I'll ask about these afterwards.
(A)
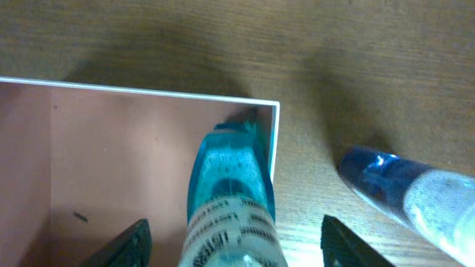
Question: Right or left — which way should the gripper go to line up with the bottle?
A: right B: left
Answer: A

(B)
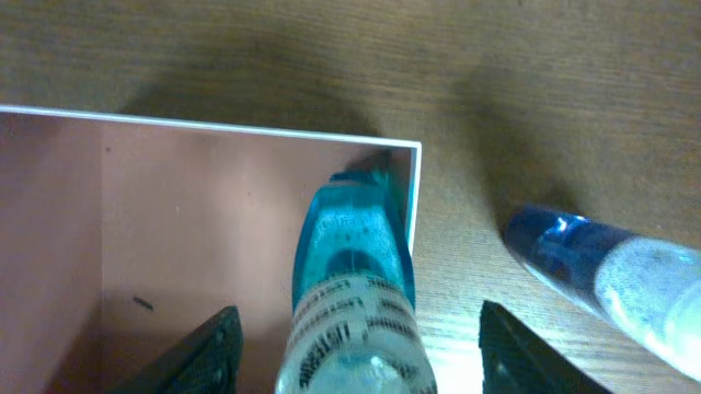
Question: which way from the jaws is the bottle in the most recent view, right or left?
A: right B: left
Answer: A

